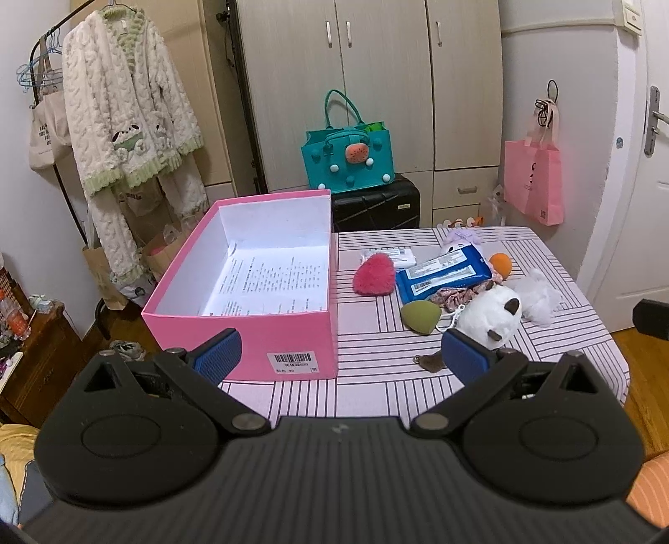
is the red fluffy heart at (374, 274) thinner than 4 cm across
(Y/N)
N
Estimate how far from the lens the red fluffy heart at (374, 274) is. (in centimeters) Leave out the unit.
42.2
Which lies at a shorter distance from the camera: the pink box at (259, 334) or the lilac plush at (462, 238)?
pink box
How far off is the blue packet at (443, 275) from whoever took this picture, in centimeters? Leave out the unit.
40.5
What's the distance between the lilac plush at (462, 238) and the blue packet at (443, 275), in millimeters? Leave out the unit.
99
